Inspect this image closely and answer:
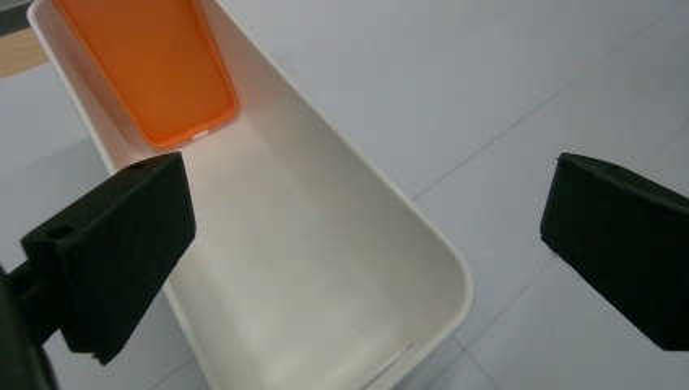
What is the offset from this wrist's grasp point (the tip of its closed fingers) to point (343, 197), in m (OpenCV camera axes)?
(-0.005, 0.006, 0.092)

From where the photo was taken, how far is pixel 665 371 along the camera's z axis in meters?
0.21

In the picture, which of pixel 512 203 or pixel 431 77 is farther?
pixel 431 77

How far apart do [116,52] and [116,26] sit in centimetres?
1.6

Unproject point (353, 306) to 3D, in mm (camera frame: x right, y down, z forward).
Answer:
(5, 67, 214)

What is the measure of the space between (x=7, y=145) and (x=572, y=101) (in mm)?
466

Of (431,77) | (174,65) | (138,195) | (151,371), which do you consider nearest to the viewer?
(138,195)

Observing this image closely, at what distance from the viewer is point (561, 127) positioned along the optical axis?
11.84 inches

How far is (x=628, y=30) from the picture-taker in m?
0.38

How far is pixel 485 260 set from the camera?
0.773ft

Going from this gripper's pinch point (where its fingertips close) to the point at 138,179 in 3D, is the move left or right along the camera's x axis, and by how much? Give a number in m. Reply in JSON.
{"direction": "left", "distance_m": 0.047}

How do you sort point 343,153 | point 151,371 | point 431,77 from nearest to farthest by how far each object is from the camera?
point 343,153, point 151,371, point 431,77

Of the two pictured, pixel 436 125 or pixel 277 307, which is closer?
pixel 277 307

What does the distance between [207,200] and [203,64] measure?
3.94 inches

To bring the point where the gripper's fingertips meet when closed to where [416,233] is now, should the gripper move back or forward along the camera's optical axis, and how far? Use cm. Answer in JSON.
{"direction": "forward", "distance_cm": 4.3}

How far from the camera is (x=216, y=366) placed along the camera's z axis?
19.6 cm

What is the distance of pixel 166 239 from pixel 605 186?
0.09 meters

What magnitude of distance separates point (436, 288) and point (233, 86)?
211 mm

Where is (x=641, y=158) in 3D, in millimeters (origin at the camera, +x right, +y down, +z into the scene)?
(244, -30, 288)

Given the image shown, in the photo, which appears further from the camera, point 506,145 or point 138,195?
point 506,145

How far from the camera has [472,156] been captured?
0.28 m

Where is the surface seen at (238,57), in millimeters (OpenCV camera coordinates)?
(-69, -89, 226)

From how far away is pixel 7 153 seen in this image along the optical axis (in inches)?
10.23

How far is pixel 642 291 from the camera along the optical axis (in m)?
0.07

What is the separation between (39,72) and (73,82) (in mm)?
173

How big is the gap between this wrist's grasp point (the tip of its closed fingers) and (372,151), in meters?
0.17

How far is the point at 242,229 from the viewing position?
0.24 m
